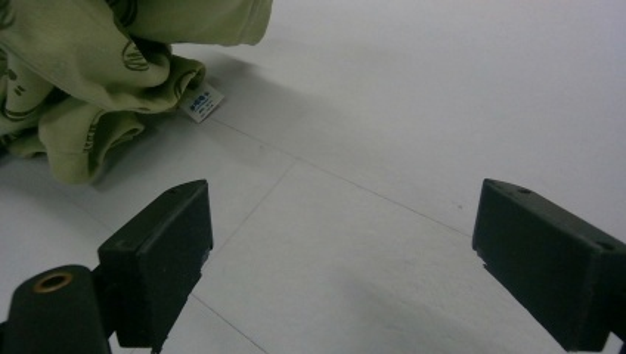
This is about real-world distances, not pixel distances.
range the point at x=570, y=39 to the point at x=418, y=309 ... 253 millimeters
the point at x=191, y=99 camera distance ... 224 millimeters
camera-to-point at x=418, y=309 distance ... 139 millimeters
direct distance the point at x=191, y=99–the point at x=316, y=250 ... 142 millimeters
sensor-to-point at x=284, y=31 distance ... 284 millimeters
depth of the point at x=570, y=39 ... 249 millimeters
